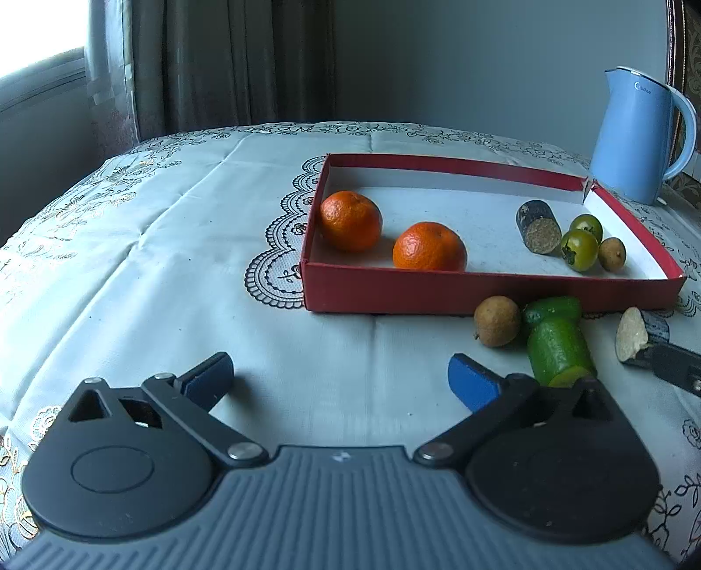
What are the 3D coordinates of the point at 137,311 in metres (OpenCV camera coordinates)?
(-0.131, 0.020, 0.179)

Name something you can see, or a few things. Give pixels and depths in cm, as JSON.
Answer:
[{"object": "desk", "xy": [175, 263], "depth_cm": 21.8}]

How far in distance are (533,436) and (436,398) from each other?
0.083m

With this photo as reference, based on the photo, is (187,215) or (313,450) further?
(187,215)

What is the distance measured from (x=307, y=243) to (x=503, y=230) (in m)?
0.175

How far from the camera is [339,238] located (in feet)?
0.685

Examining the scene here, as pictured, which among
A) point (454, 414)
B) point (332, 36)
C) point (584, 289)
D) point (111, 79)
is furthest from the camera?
point (332, 36)

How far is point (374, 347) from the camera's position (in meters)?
0.165

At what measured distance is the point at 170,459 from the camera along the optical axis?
2.10 inches

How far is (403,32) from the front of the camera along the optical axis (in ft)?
2.988

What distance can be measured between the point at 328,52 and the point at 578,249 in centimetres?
122.2

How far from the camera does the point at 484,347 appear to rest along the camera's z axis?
0.531 feet

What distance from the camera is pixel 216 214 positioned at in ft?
0.901

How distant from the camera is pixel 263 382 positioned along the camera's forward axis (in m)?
0.146

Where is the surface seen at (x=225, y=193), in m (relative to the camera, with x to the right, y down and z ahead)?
(-0.120, -0.088, 0.312)

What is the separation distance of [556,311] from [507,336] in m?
0.032

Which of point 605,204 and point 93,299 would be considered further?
point 605,204

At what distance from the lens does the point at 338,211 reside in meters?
0.207
